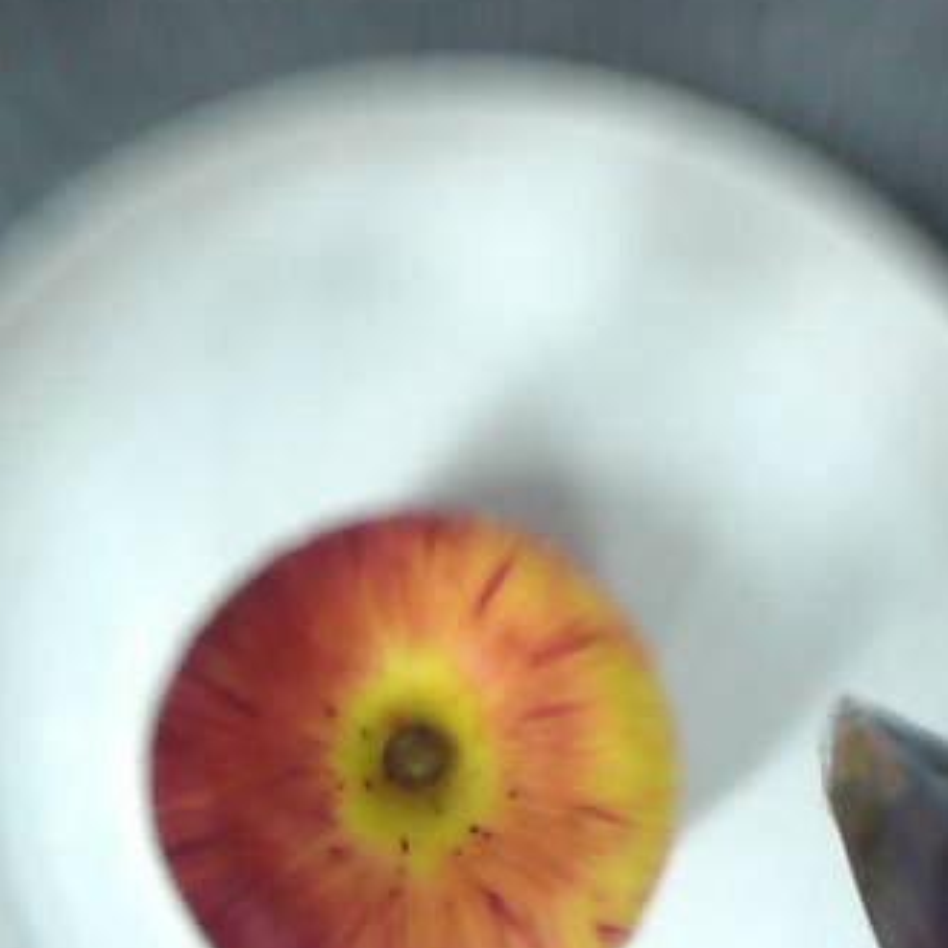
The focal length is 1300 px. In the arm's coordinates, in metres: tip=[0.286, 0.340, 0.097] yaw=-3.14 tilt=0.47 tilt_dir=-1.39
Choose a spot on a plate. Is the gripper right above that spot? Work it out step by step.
Plate: at (554, 298)
Going straight down, the gripper lands at: (399, 720)
Gap right in the image ≈ 0.020 m
Gap up in the image ≈ 0.062 m
Image right, in the arm's axes = (cos(yaw), sin(yaw)) = (cos(-3.14), sin(-3.14)) = (-1.000, -0.002)
Image up, in the arm's axes = (-sin(yaw), cos(yaw)) = (0.002, -1.000)
Move = gap right × image right + gap up × image up = 0.020 × (-1.000, -0.002) + 0.062 × (0.002, -1.000) = (-0.020, -0.062) m
Target = tip + move = (0.286, 0.340) + (-0.020, -0.062) = (0.266, 0.278) m
Distance to move = √((-0.020)² + (-0.062)²) = 0.065 m
Lined up (within 0.02 m)? 0.065 ≥ 0.02, so no
